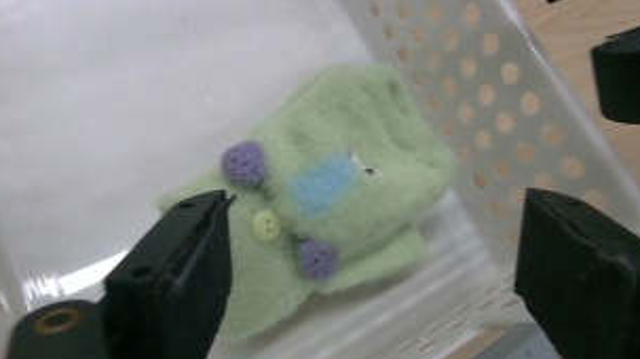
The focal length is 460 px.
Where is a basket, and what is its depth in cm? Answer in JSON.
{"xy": [98, 49], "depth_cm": 21.0}
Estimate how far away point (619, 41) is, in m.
0.108
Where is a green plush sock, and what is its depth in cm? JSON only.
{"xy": [341, 167], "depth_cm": 17.2}
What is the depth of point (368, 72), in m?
0.185
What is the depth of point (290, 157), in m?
0.167
